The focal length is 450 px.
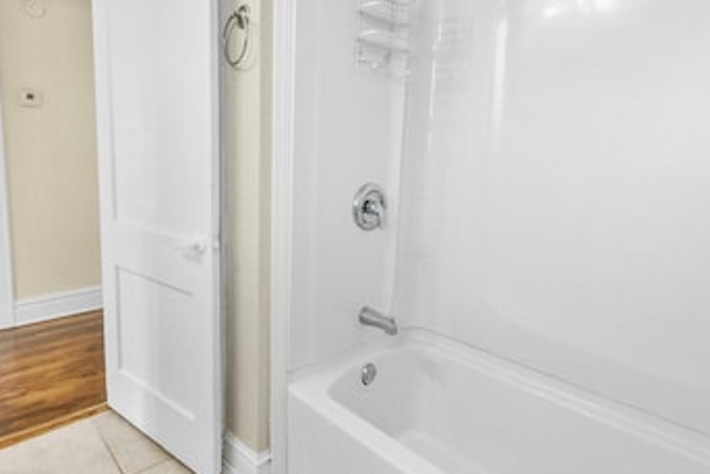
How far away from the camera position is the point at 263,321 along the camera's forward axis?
4.83 ft

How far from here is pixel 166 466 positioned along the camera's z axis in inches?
62.2

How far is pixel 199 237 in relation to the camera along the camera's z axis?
136 centimetres

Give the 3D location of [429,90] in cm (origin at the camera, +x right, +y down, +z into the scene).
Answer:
(25, -59, 186)

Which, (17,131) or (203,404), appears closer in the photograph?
(203,404)

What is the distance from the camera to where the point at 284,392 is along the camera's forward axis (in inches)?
60.4

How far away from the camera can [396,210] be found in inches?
73.6

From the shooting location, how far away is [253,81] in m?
1.30

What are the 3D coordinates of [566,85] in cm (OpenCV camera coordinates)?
(62, -50, 164)

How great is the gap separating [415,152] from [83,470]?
1712 millimetres

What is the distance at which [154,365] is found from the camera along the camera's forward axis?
161 cm

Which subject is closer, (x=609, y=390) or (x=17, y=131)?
(x=609, y=390)

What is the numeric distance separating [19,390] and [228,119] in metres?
1.65

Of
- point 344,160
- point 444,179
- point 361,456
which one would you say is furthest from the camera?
point 444,179

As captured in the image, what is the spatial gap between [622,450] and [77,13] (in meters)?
3.13

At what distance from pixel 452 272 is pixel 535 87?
721mm

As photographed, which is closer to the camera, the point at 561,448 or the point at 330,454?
the point at 330,454

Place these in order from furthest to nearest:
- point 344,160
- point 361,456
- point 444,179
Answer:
point 444,179 > point 344,160 > point 361,456

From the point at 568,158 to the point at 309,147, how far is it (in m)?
0.83

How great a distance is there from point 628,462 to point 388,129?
1224 millimetres

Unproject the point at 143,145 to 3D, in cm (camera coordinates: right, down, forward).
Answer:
(-76, -33, 145)

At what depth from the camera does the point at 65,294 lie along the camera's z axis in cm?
256

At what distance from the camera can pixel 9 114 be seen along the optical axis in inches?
82.3
